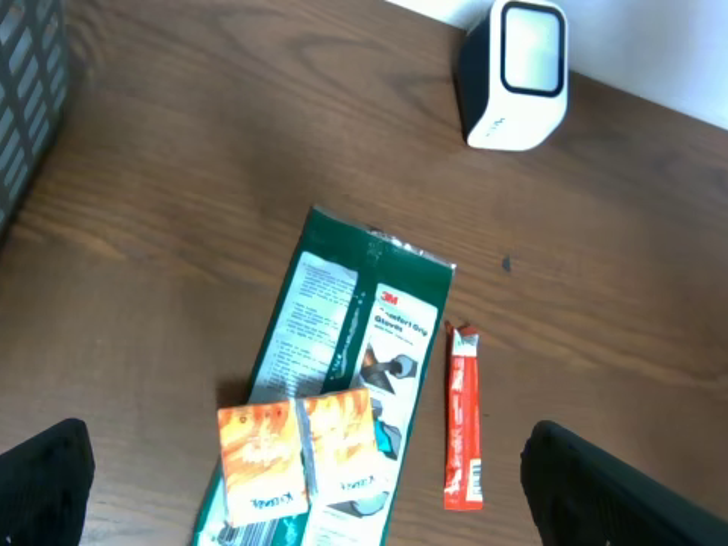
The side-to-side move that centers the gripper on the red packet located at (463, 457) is 12.9 cm to the right.
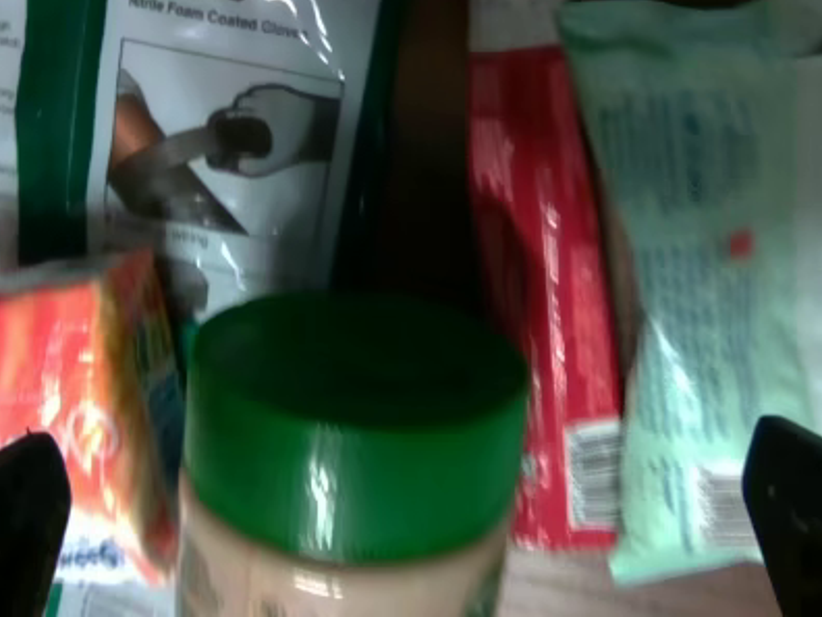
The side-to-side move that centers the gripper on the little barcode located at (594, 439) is 4.4 cm to the right.
